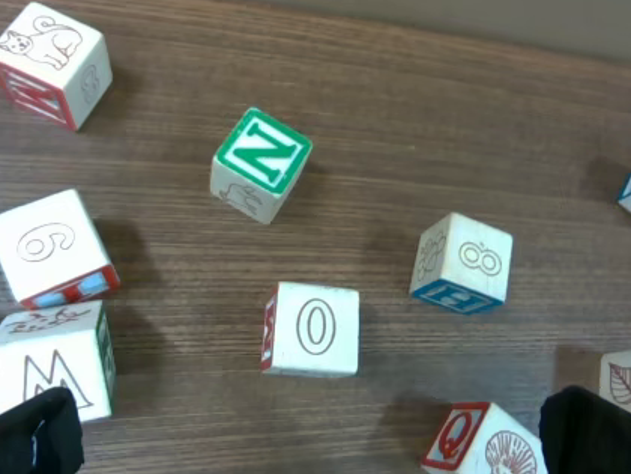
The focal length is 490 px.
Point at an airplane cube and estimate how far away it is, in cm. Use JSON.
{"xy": [50, 249], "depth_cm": 16.4}
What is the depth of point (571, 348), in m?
0.23
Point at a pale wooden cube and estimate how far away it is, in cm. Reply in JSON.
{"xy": [45, 57], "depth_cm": 18.9}
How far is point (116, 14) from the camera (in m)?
0.24
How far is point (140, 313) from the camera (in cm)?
19.2
